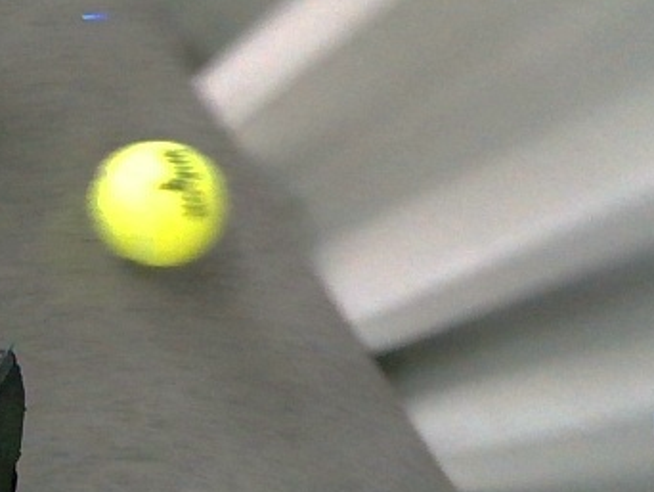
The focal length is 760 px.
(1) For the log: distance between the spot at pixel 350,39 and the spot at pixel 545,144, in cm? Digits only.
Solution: 12.8
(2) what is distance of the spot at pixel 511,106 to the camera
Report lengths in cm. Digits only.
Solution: 45.8
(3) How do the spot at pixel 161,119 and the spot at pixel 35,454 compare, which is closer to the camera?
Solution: spot at pixel 35,454
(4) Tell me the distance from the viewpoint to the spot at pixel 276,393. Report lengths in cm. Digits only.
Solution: 48.1
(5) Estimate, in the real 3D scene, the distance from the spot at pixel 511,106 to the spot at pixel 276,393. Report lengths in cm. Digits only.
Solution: 22.6
